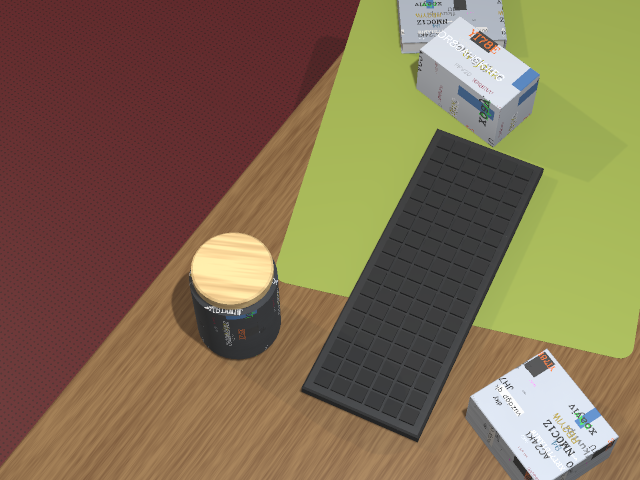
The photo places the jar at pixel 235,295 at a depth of 4 feet.
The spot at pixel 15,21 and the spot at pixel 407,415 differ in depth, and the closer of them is the spot at pixel 407,415.
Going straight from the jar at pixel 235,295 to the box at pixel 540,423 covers 1 foot.
